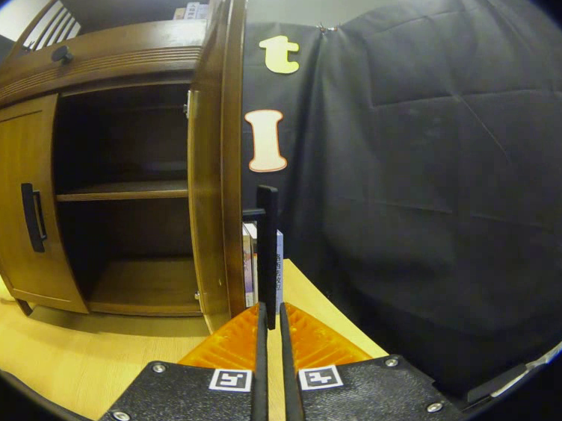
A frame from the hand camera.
the depth at the spot at (423, 251)? Round it.
58 centimetres
the depth at the spot at (156, 142)? Round it.
58 centimetres
the depth at the spot at (310, 45)? Round it.
99 centimetres
the depth at the spot at (246, 79)? Round it.
97 centimetres
the depth at the spot at (430, 50)? Round it.
48 centimetres
the depth at the spot at (442, 216)? Round it.
54 centimetres
If I drew a straight line from the spot at (430, 50) to the spot at (232, 43), how long would it be? Round it.
78 centimetres
From this vantage point, how far off is the spot at (232, 43)? Round it.
11 centimetres
